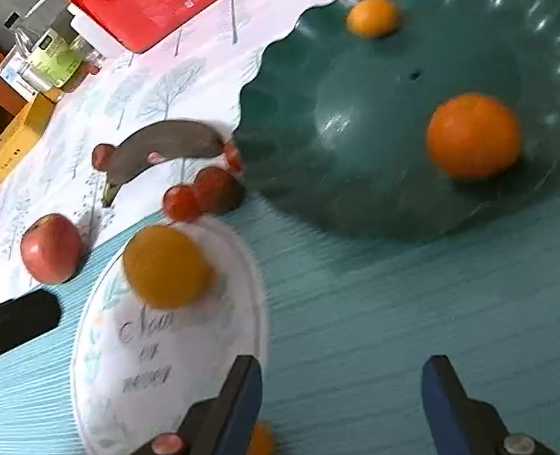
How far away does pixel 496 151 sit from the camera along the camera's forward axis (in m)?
0.165

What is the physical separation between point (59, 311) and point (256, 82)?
21.3cm

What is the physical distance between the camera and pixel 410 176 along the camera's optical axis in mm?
212

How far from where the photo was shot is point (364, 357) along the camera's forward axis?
0.188 metres

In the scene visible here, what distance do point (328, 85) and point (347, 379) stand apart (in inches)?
7.87

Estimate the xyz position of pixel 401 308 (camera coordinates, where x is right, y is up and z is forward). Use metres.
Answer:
(0.058, -0.039, 0.189)

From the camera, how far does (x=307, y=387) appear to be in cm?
19.6

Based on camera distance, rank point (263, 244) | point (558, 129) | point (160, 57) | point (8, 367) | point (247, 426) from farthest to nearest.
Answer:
point (160, 57) > point (8, 367) > point (263, 244) > point (558, 129) > point (247, 426)

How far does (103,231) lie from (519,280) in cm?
34.2

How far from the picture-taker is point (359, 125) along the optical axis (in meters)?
0.249

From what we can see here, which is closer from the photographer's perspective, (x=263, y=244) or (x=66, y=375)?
(x=263, y=244)

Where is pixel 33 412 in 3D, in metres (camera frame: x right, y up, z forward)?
(-0.247, -0.169, 0.320)

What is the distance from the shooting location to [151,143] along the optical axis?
1.097 ft

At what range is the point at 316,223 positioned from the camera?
0.206 metres

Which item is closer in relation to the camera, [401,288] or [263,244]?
[401,288]

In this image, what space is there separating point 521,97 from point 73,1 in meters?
0.534

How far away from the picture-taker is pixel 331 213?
20.9cm

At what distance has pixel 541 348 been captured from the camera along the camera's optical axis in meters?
0.145

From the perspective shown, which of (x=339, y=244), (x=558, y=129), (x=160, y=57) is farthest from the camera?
(x=160, y=57)

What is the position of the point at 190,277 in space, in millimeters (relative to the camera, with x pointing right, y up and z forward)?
(-54, -29, 242)

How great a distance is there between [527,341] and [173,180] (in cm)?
28.5

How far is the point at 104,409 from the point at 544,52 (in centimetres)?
38.2

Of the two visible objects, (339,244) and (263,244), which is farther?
(263,244)
